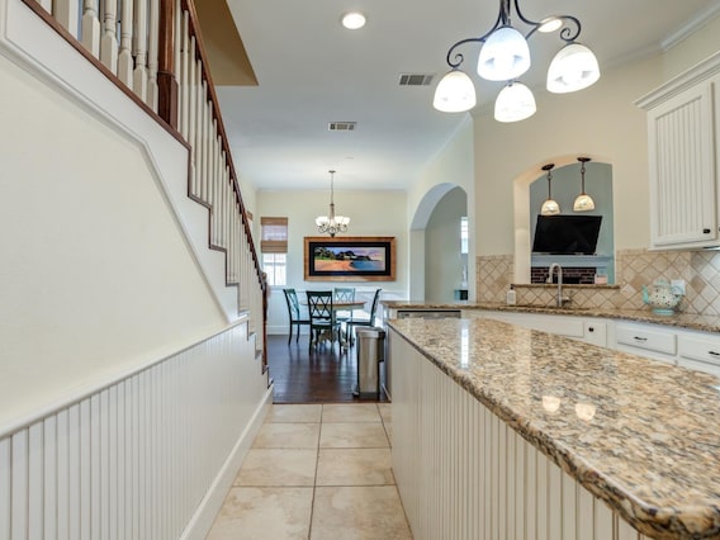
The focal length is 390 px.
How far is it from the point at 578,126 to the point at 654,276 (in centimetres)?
145

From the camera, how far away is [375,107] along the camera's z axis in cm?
406

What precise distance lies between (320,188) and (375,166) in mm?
1756

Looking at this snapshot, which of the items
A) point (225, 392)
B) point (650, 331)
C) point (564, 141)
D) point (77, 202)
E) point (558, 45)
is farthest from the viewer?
point (564, 141)

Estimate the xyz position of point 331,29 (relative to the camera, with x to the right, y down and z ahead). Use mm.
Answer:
(-209, -1720, 2802)

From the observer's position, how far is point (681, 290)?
9.76 ft

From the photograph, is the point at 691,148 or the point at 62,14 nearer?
the point at 62,14

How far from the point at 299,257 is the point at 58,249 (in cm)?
681

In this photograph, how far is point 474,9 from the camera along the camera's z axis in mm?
2611

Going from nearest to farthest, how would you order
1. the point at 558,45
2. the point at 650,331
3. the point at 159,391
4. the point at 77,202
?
the point at 77,202 → the point at 159,391 → the point at 650,331 → the point at 558,45

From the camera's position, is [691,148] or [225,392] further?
[691,148]

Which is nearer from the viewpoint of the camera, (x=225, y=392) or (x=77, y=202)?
(x=77, y=202)

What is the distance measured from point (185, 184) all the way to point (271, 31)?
1.80 m

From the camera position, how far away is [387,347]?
3877 mm

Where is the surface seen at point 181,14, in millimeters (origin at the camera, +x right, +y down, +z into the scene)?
(-840, -1202, 1810)

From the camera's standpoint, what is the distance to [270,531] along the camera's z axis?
179 cm

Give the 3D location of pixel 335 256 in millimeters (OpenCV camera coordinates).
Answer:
(-497, -261, 7661)

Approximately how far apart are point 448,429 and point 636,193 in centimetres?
310

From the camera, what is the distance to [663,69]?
3205 millimetres

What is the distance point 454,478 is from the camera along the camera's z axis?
3.79ft

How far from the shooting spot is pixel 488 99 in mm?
3934

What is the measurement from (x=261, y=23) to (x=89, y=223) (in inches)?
91.8

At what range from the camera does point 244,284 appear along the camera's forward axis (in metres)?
2.77
